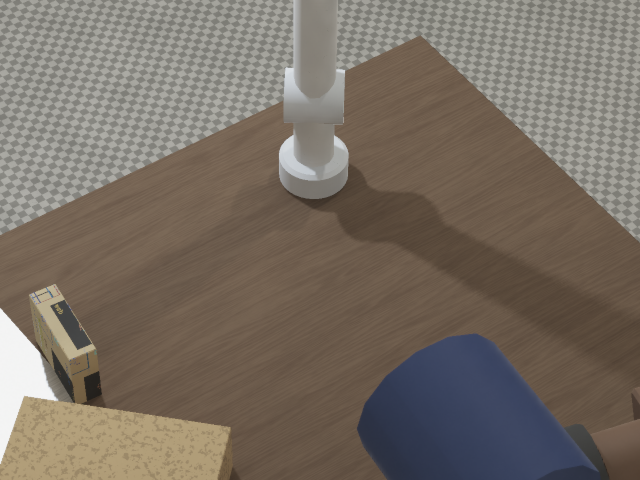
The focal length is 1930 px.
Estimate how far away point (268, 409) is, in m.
1.774
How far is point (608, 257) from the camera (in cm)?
190.1
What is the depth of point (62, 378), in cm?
177.8
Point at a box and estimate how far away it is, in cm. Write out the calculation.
Location: (65, 344)
Edge pixels: (34, 292), (97, 396)
Size in pixels = √((97 − 34)² + (396 − 292)²) = 122 px
Actual size ≈ 11.1 cm
Depth = focal length × actual size / size in pixels = 1930 × 11.1 / 122 = 175.6 cm
